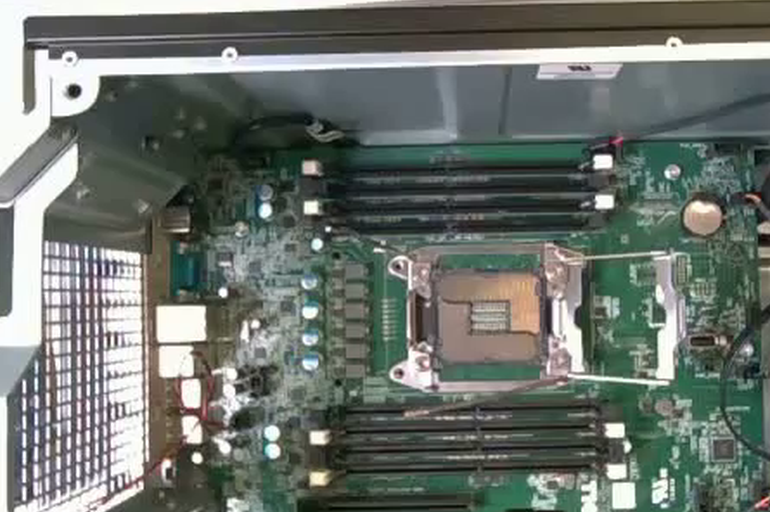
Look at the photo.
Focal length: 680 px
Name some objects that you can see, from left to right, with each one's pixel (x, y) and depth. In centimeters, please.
1. black memory slot: [385, 204]; 35.8 cm
2. black memory slot: [404, 224]; 35.8 cm
3. black memory slot: [469, 438]; 35.4 cm
4. black memory slot: [523, 460]; 35.3 cm
5. black memory slot: [526, 405]; 35.4 cm
6. black memory slot: [582, 417]; 35.3 cm
7. white plastic connector: [601, 161]; 34.5 cm

